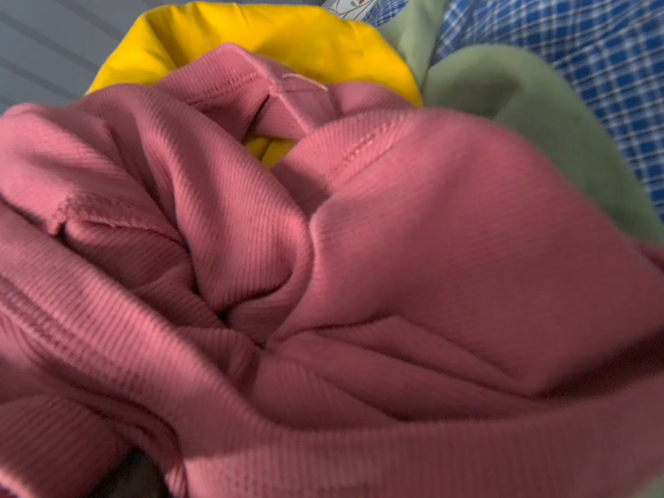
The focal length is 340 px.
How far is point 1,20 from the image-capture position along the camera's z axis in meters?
0.319

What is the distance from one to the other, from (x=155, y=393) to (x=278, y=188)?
2.14 inches

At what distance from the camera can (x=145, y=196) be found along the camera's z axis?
8.6 cm

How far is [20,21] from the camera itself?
32.4cm

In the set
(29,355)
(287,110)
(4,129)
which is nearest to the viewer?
(29,355)

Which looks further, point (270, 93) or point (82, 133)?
point (270, 93)

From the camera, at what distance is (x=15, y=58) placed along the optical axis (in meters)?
0.352

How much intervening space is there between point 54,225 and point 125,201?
0.016 meters

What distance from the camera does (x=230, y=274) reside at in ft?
0.285

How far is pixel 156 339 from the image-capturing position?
0.067m

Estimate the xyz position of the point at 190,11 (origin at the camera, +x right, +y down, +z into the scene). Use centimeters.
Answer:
(-7.4, -11.5, 17.3)

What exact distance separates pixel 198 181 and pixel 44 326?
4.7 centimetres

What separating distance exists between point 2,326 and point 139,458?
0.127 ft

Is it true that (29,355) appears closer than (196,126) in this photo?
Yes

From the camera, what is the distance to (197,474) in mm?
63

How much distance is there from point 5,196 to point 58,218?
0.020 meters

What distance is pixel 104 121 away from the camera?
94mm

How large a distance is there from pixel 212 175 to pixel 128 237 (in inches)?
1.07

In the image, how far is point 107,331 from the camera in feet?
0.217

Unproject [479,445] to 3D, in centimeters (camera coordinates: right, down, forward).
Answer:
(2.7, 3.4, 6.5)

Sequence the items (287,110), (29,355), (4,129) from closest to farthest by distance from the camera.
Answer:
(29,355), (4,129), (287,110)

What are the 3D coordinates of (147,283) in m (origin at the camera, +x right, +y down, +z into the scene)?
(-0.045, 0.008, 0.078)

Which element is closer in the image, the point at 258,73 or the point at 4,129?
the point at 4,129
